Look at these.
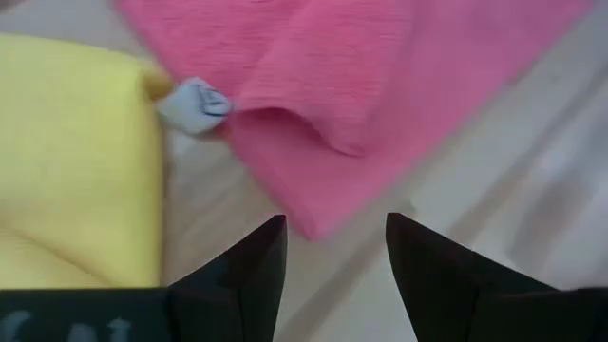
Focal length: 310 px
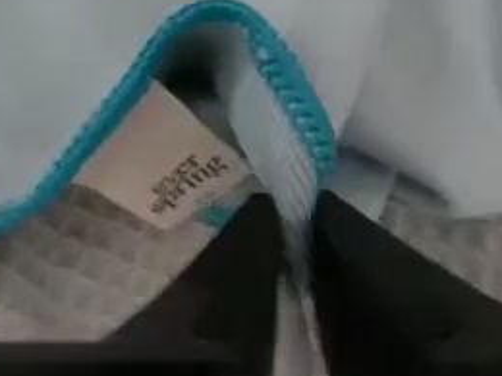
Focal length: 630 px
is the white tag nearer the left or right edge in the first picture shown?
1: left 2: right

1: left

